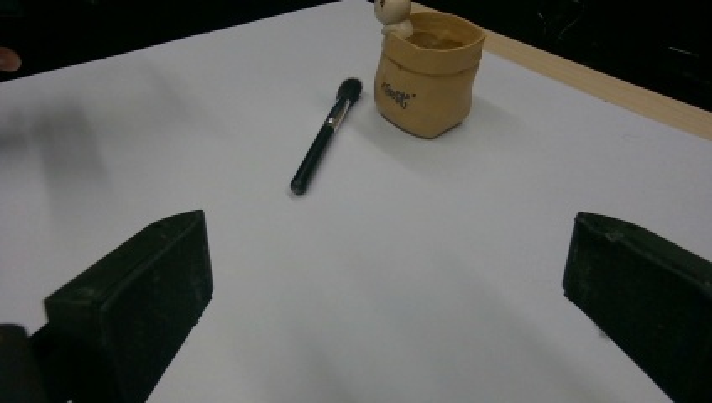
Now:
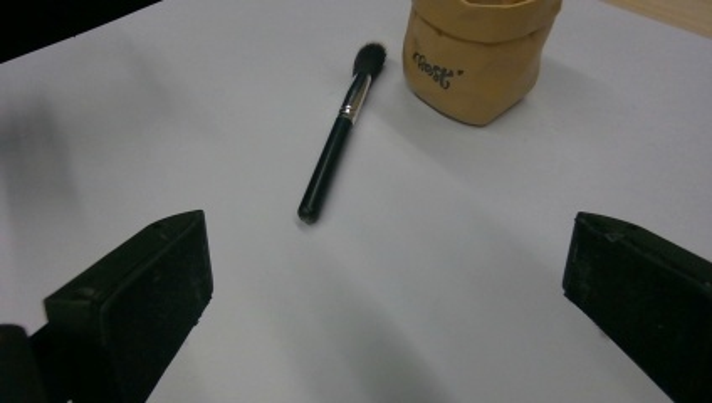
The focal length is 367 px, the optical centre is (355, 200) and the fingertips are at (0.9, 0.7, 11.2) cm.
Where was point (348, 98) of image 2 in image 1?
[332, 113]
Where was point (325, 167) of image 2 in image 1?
[312, 157]
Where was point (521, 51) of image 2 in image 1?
[456, 83]
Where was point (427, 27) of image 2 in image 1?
[391, 64]
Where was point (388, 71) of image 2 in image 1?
[363, 100]
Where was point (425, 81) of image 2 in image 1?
[390, 104]
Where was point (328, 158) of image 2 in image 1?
[315, 151]
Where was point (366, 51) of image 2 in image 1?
[347, 82]
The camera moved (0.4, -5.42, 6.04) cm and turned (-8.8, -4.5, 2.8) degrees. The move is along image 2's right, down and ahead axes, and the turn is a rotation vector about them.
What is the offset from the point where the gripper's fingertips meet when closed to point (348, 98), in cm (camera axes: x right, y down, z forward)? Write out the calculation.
Same point in image 1: (332, 113)
Lens distortion: small
With the camera's turn undone = (332, 113) rotated by (8.8, 4.5, -2.8) degrees = (355, 52)
Disparity in y = 52 − 98 = -46 px
Pixels from centre = 52 − 200 = -148 px
Depth = (focal length × move down − pixels from centre × move ahead) / disparity = (367 × (-5.42) − (-148) × 6.04) / (-46) = (-1989.14 − (-893.92)) / (-46) = -1095.22 / (-46) = 23.8 cm
Right of the camera = (x − centre x) × depth / focal length = (348 − 355) × 23.8 / 367 = -0.5 cm
Down from the camera = (y − centre y) × depth / focal length = (98 − 200) × 23.8 / 367 = -6.6 cm
From the fingertips = (right, down, depth) − fingertips = (-0.5, -6.6, 23.8) − (0.9, 0.7, 11.2) = (-1.4, -7.3, 12.6) cm
Is that point where the fingertips would close? no
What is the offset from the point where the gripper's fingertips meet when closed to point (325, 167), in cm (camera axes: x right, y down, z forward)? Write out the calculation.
Same point in image 1: (312, 157)
Lens distortion: small
With the camera's turn undone = (312, 157) rotated by (8.8, 4.5, -2.8) degrees = (337, 100)
Disparity in y = 100 − 167 = -67 px
Pixels from centre = 100 − 200 = -100 px
Depth = (focal length × move down − pixels from centre × move ahead) / disparity = (367 × (-5.42) − (-100) × 6.04) / (-67) = (-1989.14 − (-604)) / (-67) = -1385.14 / (-67) = 20.7 cm
Right of the camera = (x − centre x) × depth / focal length = (325 − 355) × 20.7 / 367 = -1.7 cm
Down from the camera = (y − centre y) × depth / focal length = (167 − 200) × 20.7 / 367 = -1.9 cm
From the fingertips = (right, down, depth) − fingertips = (-1.7, -1.9, 20.7) − (0.9, 0.7, 11.2) = (-2.6, -2.6, 9.5) cm
Is that point where the fingertips would close? no
